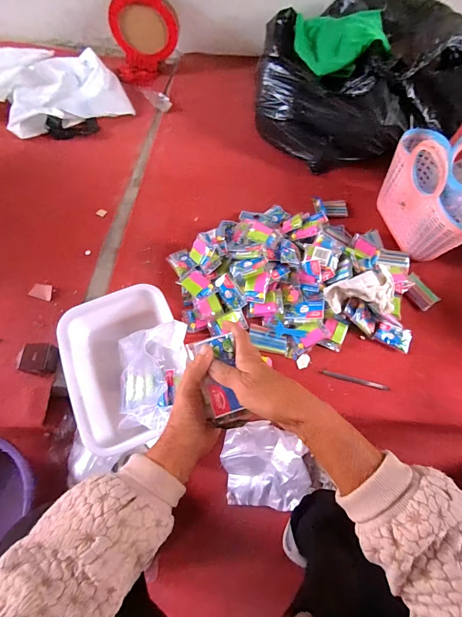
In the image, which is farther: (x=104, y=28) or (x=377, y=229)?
(x=104, y=28)

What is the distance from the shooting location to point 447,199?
0.713 meters

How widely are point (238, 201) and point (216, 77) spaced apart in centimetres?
56.8

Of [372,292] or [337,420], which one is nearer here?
[337,420]

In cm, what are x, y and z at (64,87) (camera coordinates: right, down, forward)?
(-51.8, -69.0, 97.8)

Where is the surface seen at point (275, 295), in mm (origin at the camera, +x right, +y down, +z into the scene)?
(98, -29, 688)

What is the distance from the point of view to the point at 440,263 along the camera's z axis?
76.9cm

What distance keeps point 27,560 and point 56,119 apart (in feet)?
3.530

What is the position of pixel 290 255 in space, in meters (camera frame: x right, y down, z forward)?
(0.133, -0.118, 0.693)

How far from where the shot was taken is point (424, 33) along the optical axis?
778 mm

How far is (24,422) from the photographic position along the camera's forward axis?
63.4 cm

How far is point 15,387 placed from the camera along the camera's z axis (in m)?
0.648

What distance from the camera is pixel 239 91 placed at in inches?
41.11

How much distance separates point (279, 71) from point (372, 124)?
10.99 inches

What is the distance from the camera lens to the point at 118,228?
793mm

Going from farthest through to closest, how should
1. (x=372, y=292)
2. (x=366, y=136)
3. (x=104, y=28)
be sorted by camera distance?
(x=104, y=28) > (x=366, y=136) > (x=372, y=292)

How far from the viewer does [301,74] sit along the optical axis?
2.525 feet

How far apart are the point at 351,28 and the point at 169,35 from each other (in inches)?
24.71

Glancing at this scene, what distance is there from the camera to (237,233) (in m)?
0.765

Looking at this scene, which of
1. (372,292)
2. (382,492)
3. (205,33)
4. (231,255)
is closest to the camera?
(382,492)

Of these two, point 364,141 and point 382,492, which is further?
point 364,141

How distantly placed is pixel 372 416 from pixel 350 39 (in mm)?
837

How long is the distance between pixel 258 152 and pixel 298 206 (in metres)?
0.212
